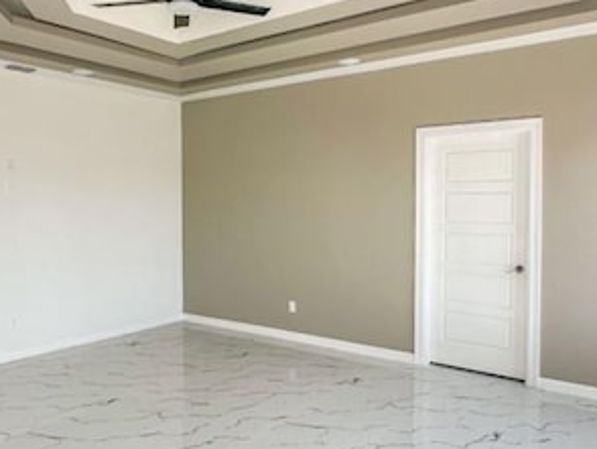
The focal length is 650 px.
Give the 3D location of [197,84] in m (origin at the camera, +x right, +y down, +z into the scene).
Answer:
(-1.08, -1.45, 6.85)

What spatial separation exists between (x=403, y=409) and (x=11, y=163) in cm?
396

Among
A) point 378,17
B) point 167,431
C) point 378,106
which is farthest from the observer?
point 378,106

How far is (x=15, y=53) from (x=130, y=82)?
1.44 metres

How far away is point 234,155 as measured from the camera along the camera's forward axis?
23.1 feet

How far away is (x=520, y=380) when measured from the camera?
17.1 feet

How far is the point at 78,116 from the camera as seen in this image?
632 centimetres

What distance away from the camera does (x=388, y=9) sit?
183 inches

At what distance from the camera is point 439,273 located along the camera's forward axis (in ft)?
18.8

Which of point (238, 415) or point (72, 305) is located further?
point (72, 305)

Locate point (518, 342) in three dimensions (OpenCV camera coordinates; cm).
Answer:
(174, 96, 528)

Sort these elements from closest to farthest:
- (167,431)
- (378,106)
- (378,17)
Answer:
(167,431) < (378,17) < (378,106)

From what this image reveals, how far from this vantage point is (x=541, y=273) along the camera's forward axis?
16.6ft

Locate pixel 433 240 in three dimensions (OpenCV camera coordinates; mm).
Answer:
(1145, 160, 5738)

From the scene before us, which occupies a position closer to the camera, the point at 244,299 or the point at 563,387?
the point at 563,387

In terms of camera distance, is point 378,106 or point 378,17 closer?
point 378,17

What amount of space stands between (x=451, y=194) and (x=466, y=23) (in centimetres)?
141

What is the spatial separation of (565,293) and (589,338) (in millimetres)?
360

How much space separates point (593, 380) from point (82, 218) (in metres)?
4.73

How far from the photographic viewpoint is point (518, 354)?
17.3 ft

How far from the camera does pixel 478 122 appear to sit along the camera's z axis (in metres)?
5.39

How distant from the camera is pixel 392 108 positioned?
19.3 feet

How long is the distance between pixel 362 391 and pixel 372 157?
2171 mm
